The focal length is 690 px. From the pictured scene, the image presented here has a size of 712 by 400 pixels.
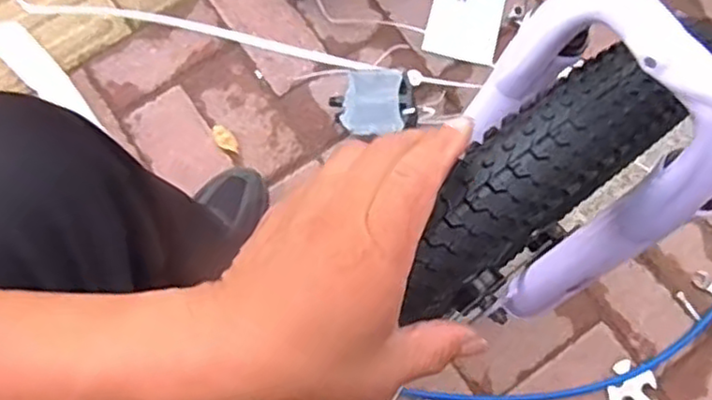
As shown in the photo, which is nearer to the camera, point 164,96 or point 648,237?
point 648,237

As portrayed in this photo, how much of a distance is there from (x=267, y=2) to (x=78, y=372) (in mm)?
804

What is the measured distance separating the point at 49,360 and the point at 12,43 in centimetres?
81.9

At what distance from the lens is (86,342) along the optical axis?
30.3 centimetres

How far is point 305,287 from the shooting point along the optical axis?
0.303 metres

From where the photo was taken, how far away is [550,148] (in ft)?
1.216

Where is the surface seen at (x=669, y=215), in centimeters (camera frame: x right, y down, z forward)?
(18.5, 0.9, 40.8)

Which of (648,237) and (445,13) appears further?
(445,13)

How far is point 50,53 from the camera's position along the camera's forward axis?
97.2 centimetres

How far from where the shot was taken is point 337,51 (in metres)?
0.996

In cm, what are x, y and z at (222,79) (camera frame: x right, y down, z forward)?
(-18.9, -17.1, 97.7)

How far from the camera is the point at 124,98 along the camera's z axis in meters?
0.975

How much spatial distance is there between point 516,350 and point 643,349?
167 millimetres

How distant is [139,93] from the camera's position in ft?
3.208

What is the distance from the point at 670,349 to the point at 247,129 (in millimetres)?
639

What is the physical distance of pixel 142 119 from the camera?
96.7 centimetres

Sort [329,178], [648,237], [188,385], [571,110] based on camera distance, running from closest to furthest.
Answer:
1. [188,385]
2. [329,178]
3. [571,110]
4. [648,237]

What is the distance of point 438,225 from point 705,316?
2.325 feet

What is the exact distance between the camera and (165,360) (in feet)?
0.969

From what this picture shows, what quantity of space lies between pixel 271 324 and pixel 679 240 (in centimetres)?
80.9

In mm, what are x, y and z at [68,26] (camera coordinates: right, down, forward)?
(-411, -248, 988)

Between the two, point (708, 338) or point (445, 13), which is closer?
point (708, 338)

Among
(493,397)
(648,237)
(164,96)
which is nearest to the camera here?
(648,237)
